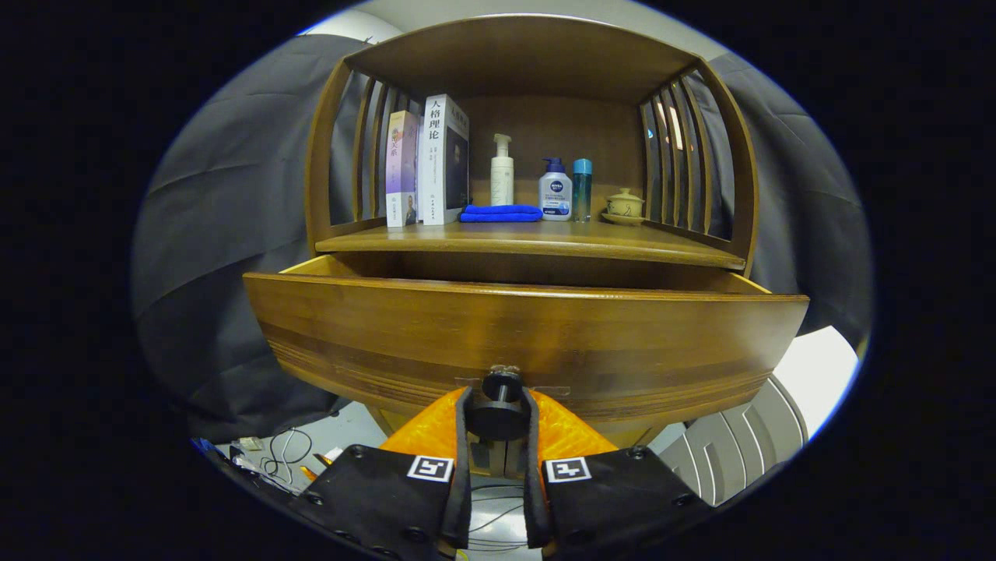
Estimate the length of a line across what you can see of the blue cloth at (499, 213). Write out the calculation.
Actual size ~ 13.1 cm
Opposite edges: (461, 213), (541, 213)
Size in pixels = 541 - 461 = 80 px
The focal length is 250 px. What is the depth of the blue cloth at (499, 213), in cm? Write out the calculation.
Distance from the camera = focal length * actual size / size in pixels = 250 * 13.1 / 80 = 40.9 cm
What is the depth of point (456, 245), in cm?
24.3
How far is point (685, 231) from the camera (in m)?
0.32
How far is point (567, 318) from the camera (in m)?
0.14
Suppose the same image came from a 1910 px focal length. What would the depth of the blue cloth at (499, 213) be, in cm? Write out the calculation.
Distance from the camera = focal length * actual size / size in pixels = 1910 * 13.1 / 80 = 312.8 cm
